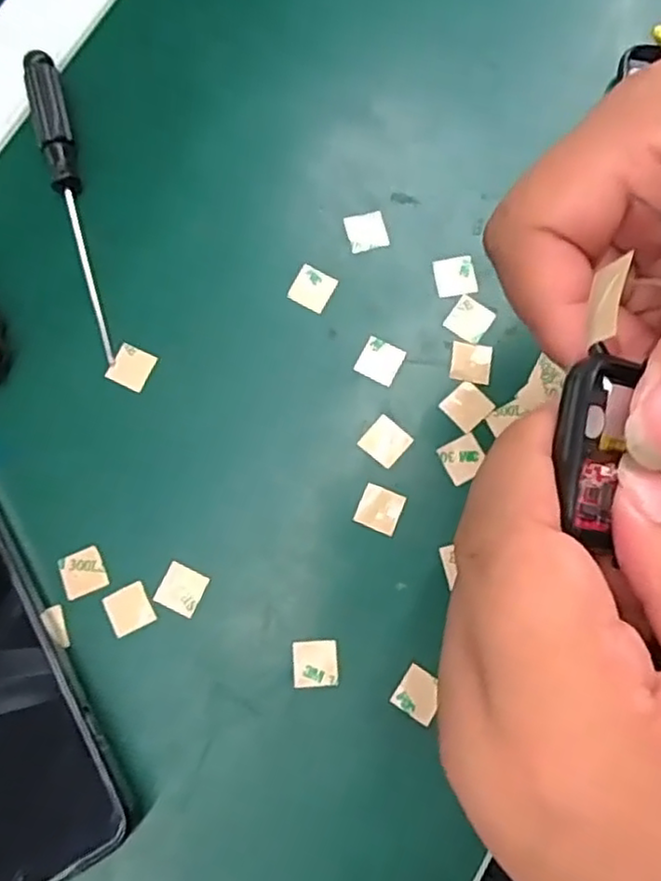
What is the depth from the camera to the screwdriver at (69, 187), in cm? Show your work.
Opposite edges: (37, 51), (108, 366)
Actual size parallel to the image plane ≈ 12.7 cm
Size in the image = √((108 - 37)² + (366 - 51)²) = 323 px
Focal length ≈ 680 px
Distance = focal length × actual size / size in the image = 680 × 12.7 / 323 = 26.7 cm
